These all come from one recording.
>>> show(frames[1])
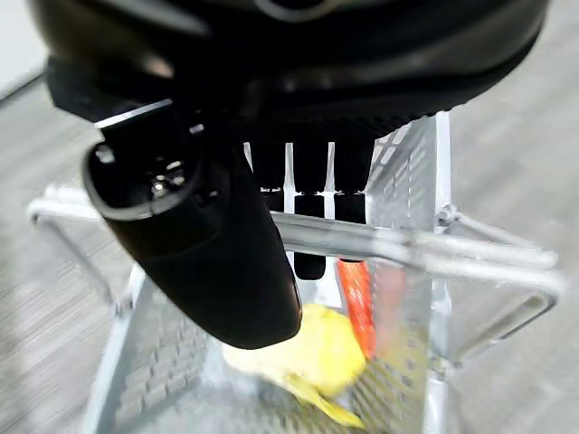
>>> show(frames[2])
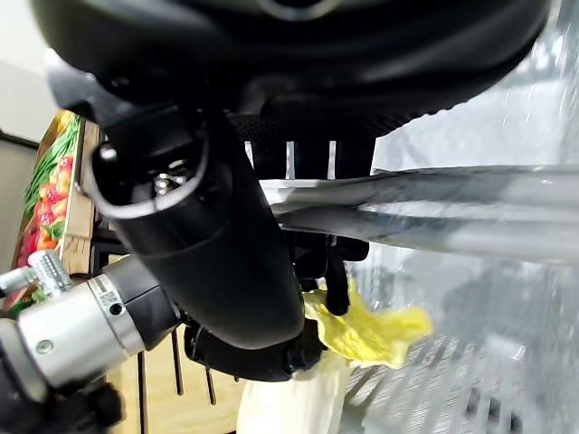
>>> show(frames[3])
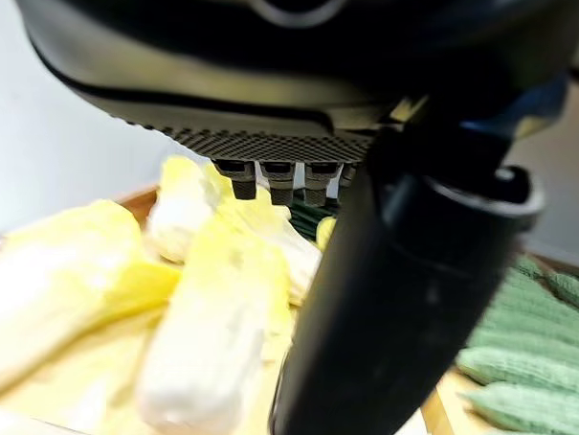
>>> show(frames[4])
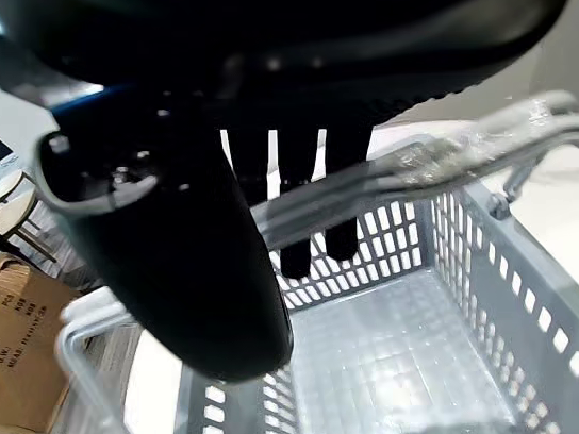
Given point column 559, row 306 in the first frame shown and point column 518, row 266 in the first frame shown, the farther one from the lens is point column 559, row 306 in the first frame shown.
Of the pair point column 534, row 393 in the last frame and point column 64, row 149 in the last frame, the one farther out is point column 534, row 393 in the last frame.
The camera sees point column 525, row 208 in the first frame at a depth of sixty-one centimetres.
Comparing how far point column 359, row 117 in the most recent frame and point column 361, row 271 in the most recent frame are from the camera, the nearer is point column 359, row 117 in the most recent frame.
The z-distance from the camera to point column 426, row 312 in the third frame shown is five centimetres.
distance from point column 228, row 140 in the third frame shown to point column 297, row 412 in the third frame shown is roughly seven centimetres
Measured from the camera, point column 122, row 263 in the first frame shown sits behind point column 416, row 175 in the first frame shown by fifty-four centimetres.
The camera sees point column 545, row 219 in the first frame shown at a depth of fifty-nine centimetres.
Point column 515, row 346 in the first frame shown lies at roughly fifty centimetres from the camera.
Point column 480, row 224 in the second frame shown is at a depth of eight centimetres.
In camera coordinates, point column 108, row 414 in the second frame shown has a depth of thirteen centimetres.
